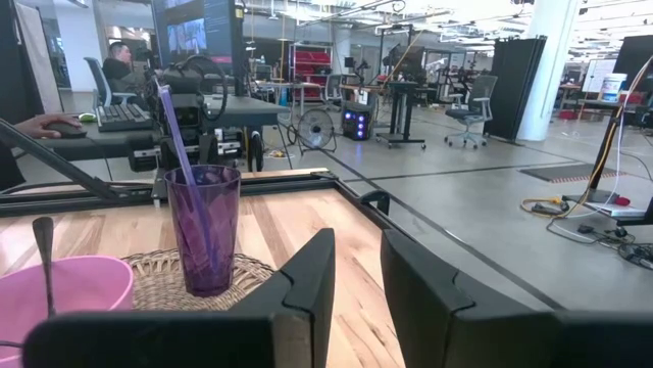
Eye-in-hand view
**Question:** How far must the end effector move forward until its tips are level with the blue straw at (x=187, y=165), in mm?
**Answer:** Roughly 263 millimeters

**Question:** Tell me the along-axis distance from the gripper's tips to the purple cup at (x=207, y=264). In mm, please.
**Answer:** Roughly 247 millimeters

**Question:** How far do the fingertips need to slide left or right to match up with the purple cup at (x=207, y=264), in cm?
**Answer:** Left: 15.8 centimeters

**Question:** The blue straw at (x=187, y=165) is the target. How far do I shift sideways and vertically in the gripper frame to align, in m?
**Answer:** Left: 0.171 meters / down: 0.053 meters

